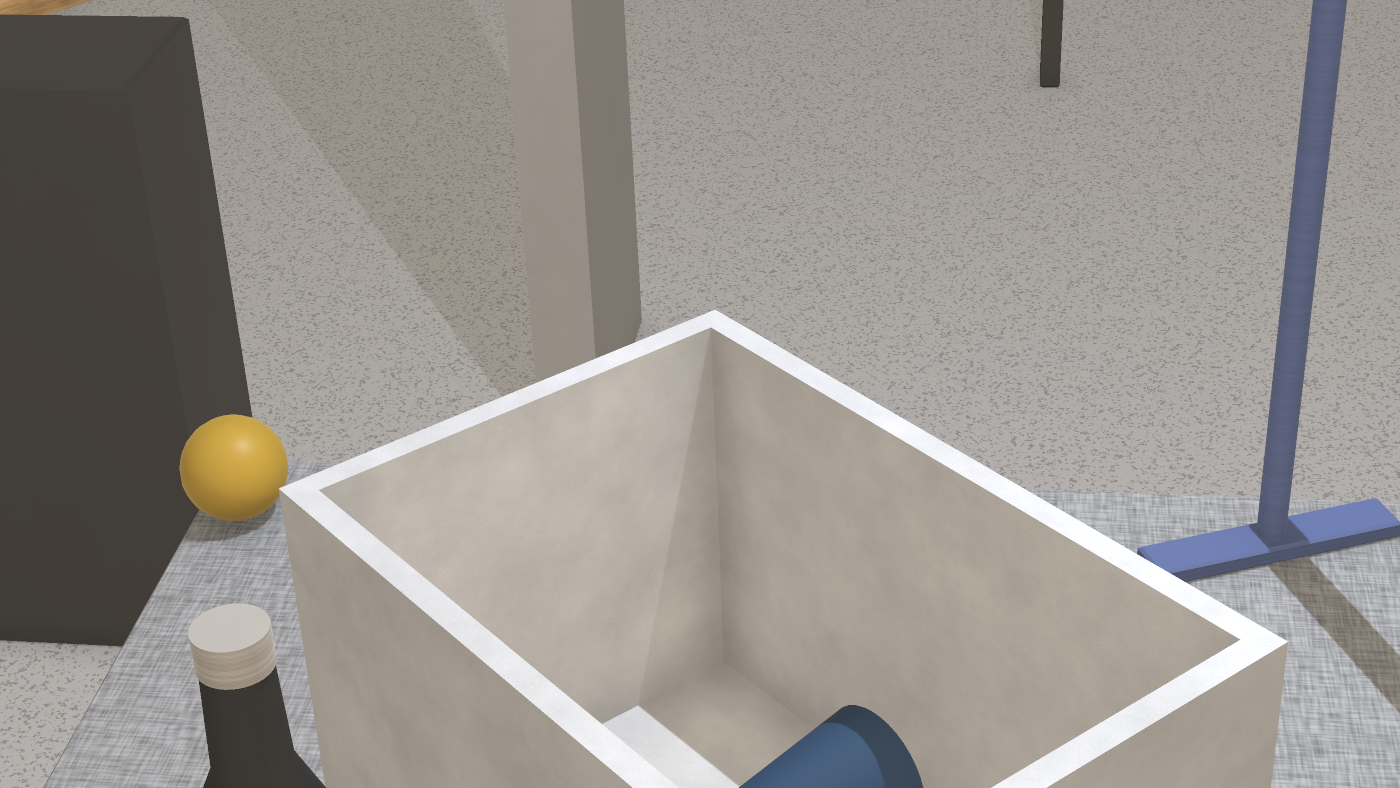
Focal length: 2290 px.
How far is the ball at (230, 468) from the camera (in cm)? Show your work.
Physical size ~ 6.6 cm
Edges: (179, 468), (287, 468)
Size in pixels = 287 - 179 = 108 px
Distance from the camera = focal length * physical size / size in pixels = 2290 * 6.6 / 108 = 139.9 cm
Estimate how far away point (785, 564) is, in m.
1.208
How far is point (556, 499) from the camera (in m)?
1.165
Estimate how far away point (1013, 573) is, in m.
1.051
